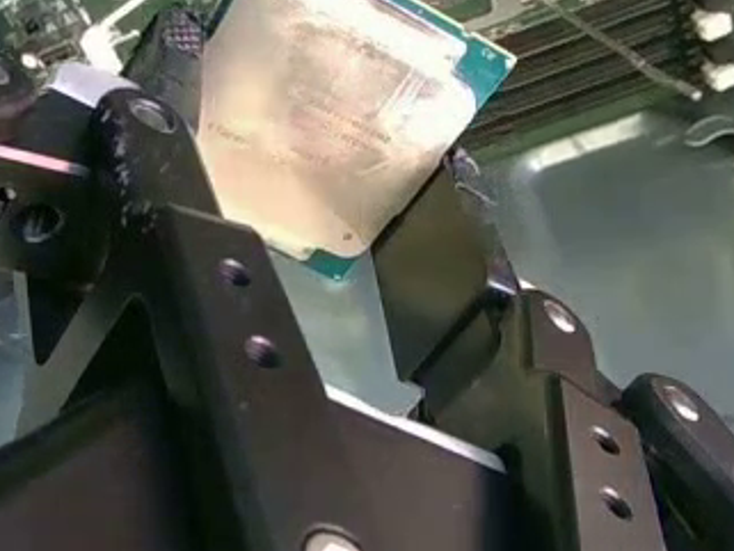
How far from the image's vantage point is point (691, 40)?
0.984ft

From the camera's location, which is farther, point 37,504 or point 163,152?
point 163,152

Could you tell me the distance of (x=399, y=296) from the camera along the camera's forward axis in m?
0.15

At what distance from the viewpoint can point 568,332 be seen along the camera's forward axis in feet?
0.40

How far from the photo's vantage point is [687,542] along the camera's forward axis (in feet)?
0.36

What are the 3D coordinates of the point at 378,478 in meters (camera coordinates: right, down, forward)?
(0.001, 0.018, 0.085)

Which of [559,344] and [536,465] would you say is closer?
[536,465]

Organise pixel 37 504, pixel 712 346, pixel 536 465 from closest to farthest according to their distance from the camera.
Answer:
pixel 37 504, pixel 536 465, pixel 712 346

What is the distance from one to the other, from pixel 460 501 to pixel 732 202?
0.23m

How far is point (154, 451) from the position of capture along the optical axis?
7.2cm

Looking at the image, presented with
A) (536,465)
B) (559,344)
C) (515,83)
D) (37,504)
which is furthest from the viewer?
(515,83)

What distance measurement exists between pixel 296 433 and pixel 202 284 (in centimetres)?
1.7

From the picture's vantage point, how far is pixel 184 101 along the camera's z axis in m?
0.12

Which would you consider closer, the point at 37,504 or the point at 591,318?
the point at 37,504

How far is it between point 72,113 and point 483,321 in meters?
0.06

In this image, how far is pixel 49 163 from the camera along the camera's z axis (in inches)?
3.94

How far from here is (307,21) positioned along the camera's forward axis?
0.13 metres

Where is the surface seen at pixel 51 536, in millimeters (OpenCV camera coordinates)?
(-22, 18, 62)

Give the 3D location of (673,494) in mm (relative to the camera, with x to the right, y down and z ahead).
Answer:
(34, 25, 111)

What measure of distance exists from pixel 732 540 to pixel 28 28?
0.845 ft

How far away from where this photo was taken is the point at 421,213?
150 millimetres

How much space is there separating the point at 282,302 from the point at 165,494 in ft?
0.08
